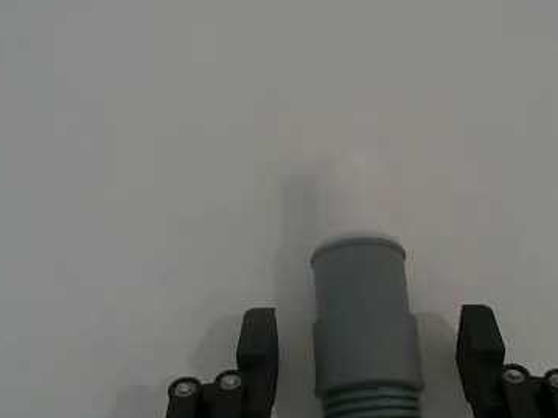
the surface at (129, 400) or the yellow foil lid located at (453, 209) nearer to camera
No yellow foil lid in this image.

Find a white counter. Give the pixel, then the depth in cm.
(44, 123), 20.5 cm

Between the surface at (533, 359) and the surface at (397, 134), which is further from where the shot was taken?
surface at (397, 134)

